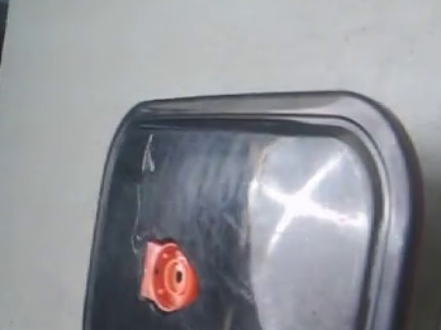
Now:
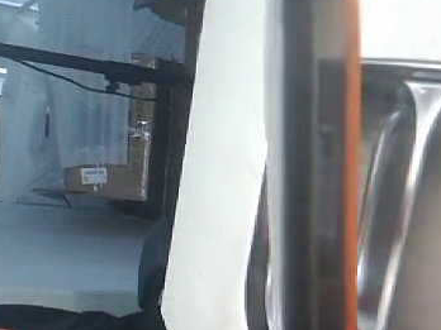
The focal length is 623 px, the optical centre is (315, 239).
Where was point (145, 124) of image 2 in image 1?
out of view
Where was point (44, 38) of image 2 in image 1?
out of view
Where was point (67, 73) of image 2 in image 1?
out of view
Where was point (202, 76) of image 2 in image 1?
[0, 119]
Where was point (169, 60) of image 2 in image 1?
out of view
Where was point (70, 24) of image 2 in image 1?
out of view
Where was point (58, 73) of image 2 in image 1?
out of view
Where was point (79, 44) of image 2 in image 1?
out of view
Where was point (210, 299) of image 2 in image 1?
out of view
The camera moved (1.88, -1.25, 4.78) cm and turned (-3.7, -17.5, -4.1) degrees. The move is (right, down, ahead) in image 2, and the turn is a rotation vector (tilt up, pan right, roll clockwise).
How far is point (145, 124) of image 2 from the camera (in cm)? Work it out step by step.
Same point in image 1: out of view, so can't triangulate
Estimated depth ≈ 198.7 cm
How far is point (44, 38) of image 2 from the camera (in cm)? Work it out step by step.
Same point in image 1: out of view, so can't triangulate
Estimated depth ≈ 190.3 cm
